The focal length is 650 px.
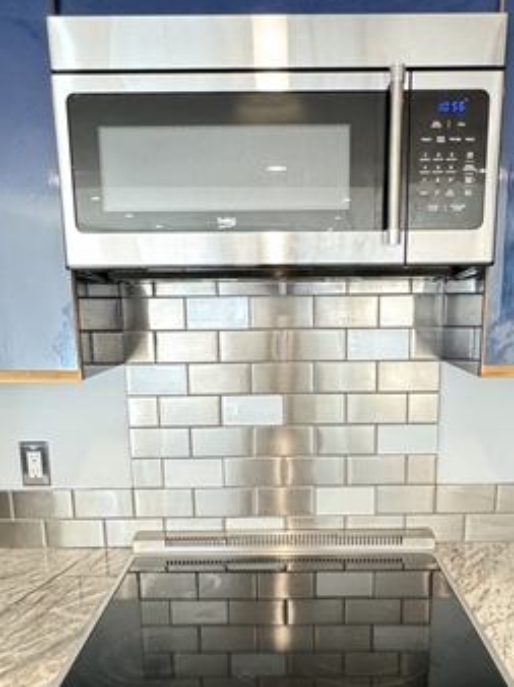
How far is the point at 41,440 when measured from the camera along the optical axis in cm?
173

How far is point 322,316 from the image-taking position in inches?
64.7

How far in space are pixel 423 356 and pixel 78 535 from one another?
103cm

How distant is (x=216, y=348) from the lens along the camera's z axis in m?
1.66

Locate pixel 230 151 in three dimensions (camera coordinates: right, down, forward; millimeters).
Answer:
(-45, -347, 1287)

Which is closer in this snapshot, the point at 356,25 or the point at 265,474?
the point at 356,25

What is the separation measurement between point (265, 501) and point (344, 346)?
0.45m

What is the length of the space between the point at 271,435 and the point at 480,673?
2.54 feet

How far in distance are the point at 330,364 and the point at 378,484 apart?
1.14ft

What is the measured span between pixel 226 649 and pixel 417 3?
131 centimetres

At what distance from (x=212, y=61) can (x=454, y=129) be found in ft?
1.54

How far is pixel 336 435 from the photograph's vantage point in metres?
1.67

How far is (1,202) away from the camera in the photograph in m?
1.39

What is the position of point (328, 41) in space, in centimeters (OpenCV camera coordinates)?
(14, -54, 128)

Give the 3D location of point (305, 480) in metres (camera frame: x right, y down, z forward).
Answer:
(0.13, 0.37, 1.67)

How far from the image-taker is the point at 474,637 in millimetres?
1187

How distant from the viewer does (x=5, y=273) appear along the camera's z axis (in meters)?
1.39

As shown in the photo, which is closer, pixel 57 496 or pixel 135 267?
pixel 135 267

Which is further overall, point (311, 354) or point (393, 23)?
point (311, 354)

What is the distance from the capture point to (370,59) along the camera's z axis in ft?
4.19

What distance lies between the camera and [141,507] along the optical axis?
170 cm
